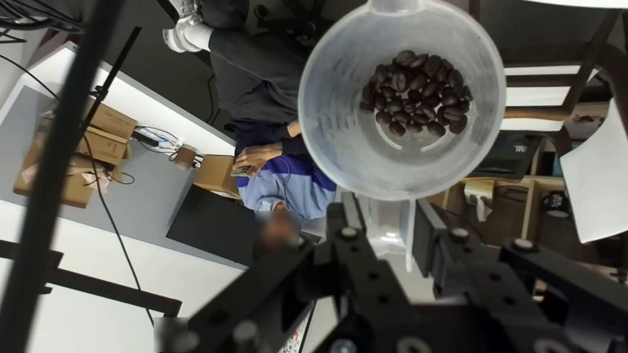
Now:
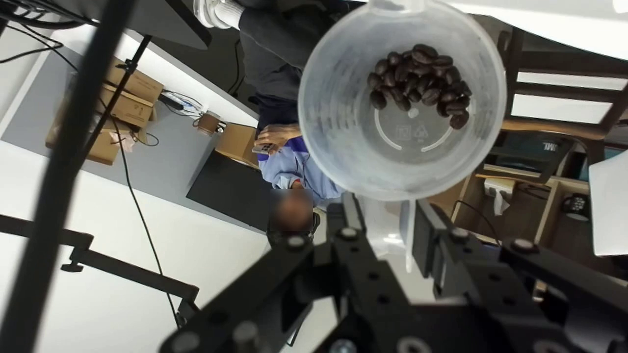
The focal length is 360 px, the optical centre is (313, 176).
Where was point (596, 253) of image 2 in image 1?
[582, 241]
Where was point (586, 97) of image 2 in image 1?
[546, 84]
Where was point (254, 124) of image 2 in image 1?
[231, 152]
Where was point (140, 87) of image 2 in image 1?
[113, 124]
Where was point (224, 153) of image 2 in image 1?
[203, 185]
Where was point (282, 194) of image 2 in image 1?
[265, 217]
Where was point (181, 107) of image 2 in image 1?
[156, 143]
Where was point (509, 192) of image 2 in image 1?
[489, 197]
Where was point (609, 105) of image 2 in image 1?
[568, 88]
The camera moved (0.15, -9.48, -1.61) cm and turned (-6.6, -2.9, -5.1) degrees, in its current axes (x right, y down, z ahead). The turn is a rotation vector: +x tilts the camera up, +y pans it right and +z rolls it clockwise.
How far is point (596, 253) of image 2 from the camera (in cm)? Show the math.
Match in image 1: (582, 241)
Lens distortion: small
Without the rotation = (582, 241) rotated by (6.6, 2.9, 5.1) degrees = (601, 225)
Parallax in y = 225 - 253 = -28 px
Pixels from centre = 225 - 176 = 49 px
Depth = (focal length * move down - pixels from centre * move ahead) / parallax = (360 * (-9.48) - 49 * (-1.61)) / (-28) = (-3412.8 - (-78.89)) / (-28) = -3333.91 / (-28) = 119.1 cm
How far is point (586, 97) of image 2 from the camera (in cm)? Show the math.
Match in image 1: (546, 84)
Lens distortion: small
Without the rotation = (546, 84) rotated by (6.6, 2.9, 5.1) degrees = (591, 58)
Parallax in y = 58 - 97 = -39 px
Pixels from centre = 58 - 176 = -118 px
Depth = (focal length * move down - pixels from centre * move ahead) / parallax = (360 * (-9.48) - (-118) * (-1.61)) / (-39) = (-3412.8 - 189.98) / (-39) = -3602.78 / (-39) = 92.4 cm
